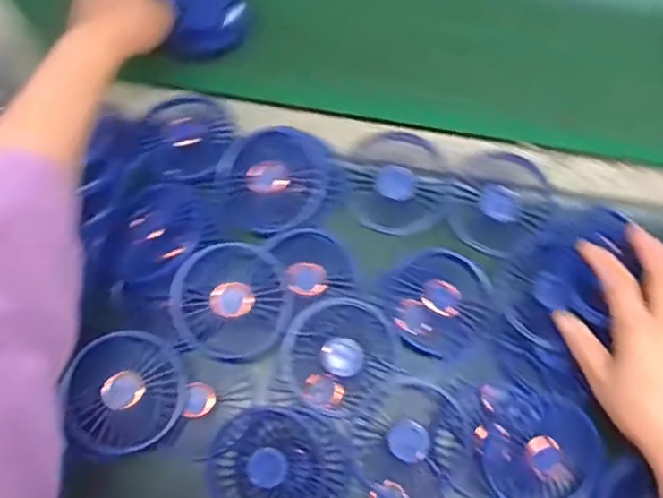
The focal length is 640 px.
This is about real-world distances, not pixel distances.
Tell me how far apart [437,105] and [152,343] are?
42.9 cm

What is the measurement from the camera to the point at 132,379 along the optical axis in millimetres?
474

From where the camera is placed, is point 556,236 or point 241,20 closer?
point 556,236

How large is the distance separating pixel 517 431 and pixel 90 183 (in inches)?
14.84

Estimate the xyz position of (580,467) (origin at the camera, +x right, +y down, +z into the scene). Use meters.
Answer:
(0.183, 0.161, 0.468)

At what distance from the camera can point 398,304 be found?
509 millimetres

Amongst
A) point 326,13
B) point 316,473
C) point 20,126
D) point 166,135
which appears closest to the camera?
point 20,126

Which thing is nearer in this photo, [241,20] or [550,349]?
[550,349]

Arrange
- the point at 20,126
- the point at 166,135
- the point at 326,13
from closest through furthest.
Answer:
1. the point at 20,126
2. the point at 166,135
3. the point at 326,13

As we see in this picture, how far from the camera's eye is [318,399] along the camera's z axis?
0.49 m

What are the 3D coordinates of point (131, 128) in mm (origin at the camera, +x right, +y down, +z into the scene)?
(-166, -100, 529)

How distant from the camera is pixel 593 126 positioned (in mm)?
708

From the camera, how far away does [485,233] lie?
0.53 meters

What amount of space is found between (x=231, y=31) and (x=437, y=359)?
351mm

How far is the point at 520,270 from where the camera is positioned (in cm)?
51.4

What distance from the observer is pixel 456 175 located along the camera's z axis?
54.8 centimetres

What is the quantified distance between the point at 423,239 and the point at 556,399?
161 millimetres

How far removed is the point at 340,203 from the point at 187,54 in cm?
20.3

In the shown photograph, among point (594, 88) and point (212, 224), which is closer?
point (212, 224)

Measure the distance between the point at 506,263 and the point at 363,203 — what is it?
5.03 inches

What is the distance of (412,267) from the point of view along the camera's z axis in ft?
1.71

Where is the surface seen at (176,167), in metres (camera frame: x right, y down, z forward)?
(-0.129, -0.068, 0.531)

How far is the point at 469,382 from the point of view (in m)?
0.49
